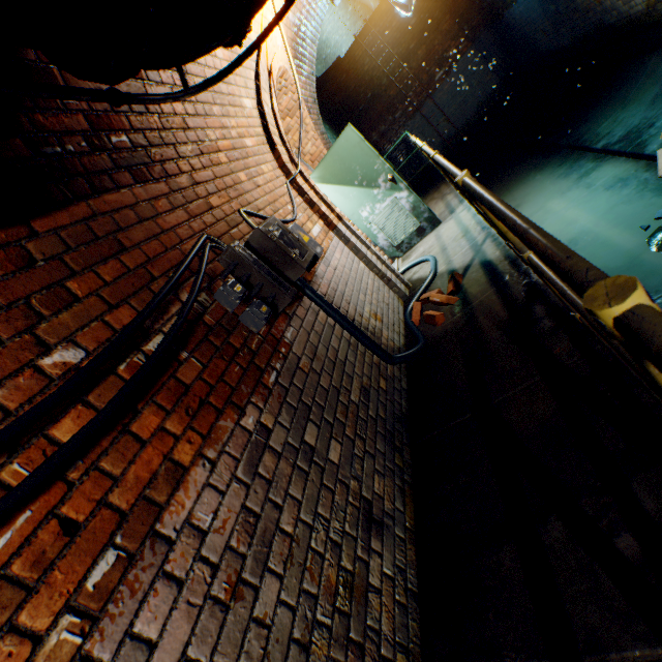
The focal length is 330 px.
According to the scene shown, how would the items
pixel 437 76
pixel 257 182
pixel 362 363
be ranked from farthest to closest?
1. pixel 437 76
2. pixel 257 182
3. pixel 362 363

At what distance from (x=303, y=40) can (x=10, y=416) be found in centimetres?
683

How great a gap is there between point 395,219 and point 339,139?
153 cm

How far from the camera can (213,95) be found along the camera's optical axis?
290 cm

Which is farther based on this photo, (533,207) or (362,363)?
(533,207)

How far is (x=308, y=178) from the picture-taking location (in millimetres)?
4164

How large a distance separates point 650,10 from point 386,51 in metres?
6.75

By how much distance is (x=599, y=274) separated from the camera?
1.74 ft

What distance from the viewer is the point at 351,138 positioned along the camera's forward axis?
16.6 ft

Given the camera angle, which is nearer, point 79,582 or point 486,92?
point 79,582

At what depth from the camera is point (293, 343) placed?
2.26m

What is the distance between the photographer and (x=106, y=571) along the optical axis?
0.97 metres

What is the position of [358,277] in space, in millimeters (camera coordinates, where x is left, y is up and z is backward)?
(-325, 631, -3922)

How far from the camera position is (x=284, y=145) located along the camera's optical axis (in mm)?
4012

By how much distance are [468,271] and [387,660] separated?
130 inches

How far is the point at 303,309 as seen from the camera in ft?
8.60

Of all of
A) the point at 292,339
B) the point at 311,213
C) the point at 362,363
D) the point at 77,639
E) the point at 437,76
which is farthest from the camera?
the point at 437,76

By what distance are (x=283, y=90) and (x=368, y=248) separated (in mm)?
2749

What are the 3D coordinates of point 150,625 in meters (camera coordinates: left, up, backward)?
(0.53, -0.87, -0.97)

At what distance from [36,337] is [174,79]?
7.28 ft

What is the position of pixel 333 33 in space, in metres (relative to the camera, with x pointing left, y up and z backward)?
(-0.16, 18.74, -20.86)

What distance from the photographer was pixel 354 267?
4031mm

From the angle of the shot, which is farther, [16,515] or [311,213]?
[311,213]
